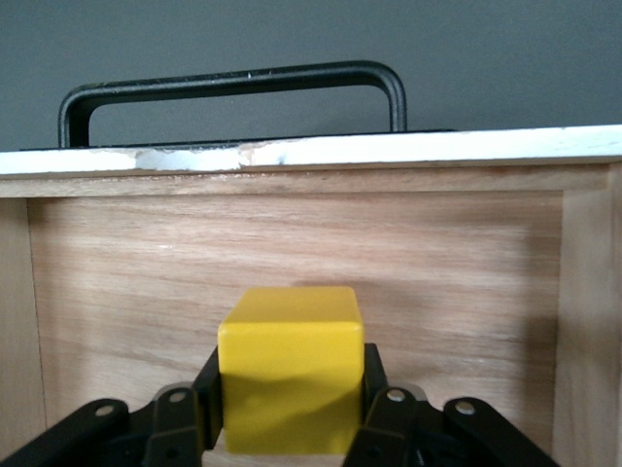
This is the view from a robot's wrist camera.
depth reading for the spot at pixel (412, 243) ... 18 cm.
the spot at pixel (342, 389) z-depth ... 13 cm.
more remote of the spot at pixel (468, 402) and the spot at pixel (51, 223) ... The spot at pixel (51, 223).
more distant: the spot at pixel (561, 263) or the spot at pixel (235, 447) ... The spot at pixel (561, 263).
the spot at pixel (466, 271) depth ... 18 cm.
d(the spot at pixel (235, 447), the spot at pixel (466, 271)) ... 13 cm.
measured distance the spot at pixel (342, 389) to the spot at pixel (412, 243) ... 8 cm.
